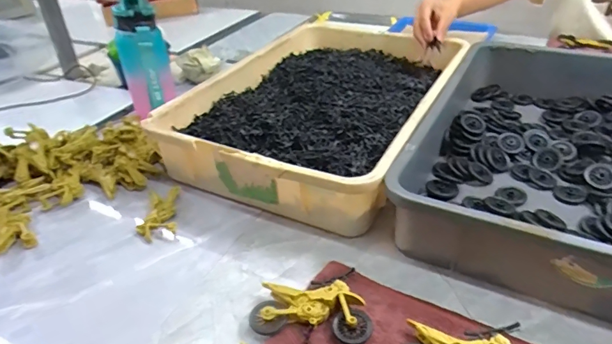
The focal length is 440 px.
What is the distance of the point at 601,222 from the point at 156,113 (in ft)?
1.96

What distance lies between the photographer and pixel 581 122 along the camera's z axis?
28.41 inches

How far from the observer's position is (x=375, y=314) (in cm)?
44.3

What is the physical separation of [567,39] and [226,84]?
0.81m

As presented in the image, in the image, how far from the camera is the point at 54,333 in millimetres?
461

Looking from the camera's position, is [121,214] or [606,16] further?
[606,16]

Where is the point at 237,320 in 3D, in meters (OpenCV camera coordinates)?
(-0.070, 0.154, 0.457)

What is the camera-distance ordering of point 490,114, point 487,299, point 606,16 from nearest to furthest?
point 487,299 → point 490,114 → point 606,16

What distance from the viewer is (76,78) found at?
1.01 m

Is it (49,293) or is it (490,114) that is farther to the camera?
(490,114)

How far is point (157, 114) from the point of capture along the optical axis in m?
0.64

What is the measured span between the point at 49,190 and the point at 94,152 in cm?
8.5

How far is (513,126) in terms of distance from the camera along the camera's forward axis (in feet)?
2.37

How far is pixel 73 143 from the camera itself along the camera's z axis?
0.69 m

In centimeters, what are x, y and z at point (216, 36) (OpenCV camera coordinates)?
(-24.5, -37.2, 121.5)

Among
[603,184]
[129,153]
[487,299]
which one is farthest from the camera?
[129,153]

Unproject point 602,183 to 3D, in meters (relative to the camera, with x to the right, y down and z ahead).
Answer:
(0.387, 0.015, 0.577)

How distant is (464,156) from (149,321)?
47.1 centimetres

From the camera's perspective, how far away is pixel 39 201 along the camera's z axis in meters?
0.62

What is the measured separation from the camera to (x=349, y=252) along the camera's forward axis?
0.52m

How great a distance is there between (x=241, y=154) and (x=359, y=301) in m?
0.22

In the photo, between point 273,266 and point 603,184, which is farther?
point 603,184

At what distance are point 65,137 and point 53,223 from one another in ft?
0.59
